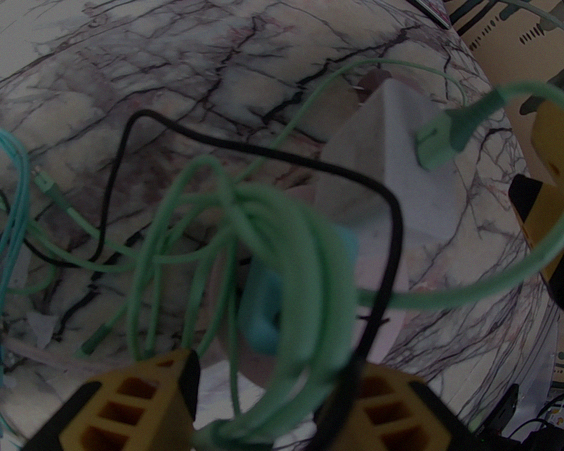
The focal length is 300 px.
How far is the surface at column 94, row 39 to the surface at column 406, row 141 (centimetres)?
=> 20 centimeters
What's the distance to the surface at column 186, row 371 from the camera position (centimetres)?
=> 8 centimeters
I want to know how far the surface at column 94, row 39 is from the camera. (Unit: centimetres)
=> 15 centimeters
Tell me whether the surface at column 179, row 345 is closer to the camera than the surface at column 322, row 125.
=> Yes
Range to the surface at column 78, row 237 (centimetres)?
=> 13 centimeters
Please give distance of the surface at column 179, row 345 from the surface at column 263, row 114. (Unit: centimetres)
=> 13 centimeters
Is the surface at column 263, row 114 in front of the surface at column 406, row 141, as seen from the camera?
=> No
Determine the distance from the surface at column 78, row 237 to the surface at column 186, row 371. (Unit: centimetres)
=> 10 centimeters
